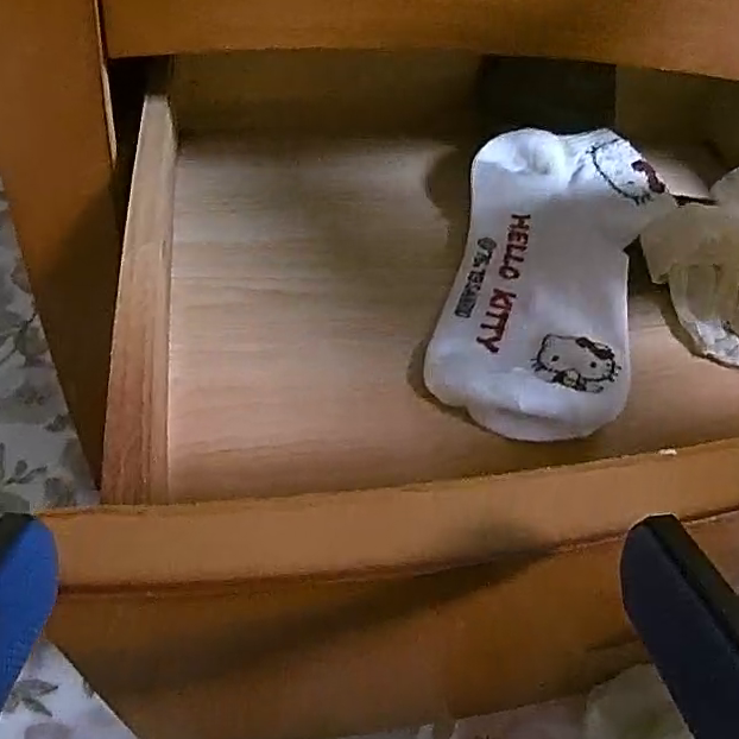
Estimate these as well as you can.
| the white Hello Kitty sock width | 2.9 inches |
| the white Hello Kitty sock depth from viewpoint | 11.5 inches |
